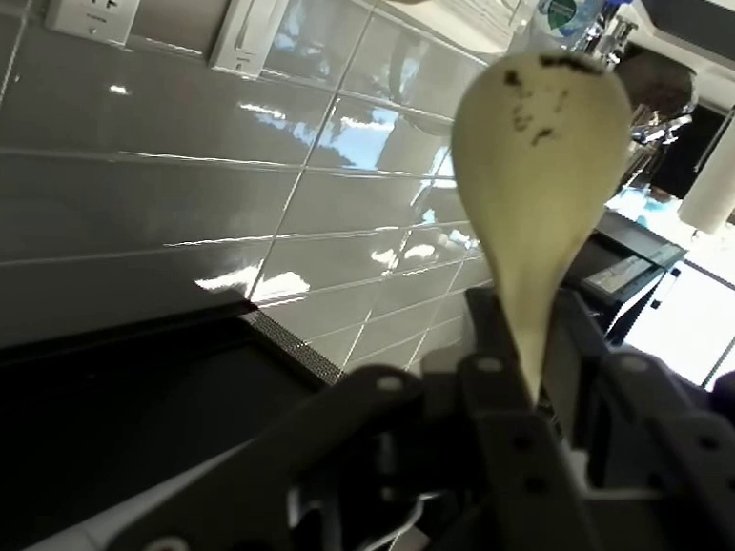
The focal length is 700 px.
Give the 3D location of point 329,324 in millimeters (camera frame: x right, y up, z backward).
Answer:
(-69, -89, -1275)

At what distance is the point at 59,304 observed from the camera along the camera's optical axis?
2.313 feet

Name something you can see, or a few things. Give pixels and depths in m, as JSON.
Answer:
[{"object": "white spoon", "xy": [543, 163], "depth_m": 0.152}]

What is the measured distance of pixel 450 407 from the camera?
0.401 ft

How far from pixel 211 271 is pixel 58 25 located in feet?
1.297

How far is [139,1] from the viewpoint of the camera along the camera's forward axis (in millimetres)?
565

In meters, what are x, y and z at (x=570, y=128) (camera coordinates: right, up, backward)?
(0.044, 0.032, -0.151)

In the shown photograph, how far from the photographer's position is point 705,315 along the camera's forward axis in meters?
5.455

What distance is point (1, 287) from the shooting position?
63.5cm

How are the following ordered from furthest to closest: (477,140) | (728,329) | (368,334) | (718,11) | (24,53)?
1. (728,329)
2. (368,334)
3. (718,11)
4. (24,53)
5. (477,140)

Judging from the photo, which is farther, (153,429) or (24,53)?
(153,429)

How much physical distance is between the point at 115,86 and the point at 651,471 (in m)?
0.591

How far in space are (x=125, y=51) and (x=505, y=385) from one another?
55.5cm

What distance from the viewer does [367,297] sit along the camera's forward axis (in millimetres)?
1336

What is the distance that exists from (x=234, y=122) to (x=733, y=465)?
27.65 inches

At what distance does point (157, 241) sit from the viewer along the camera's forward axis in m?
0.764

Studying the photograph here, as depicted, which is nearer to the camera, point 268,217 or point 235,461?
point 235,461

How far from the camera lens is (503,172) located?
154mm
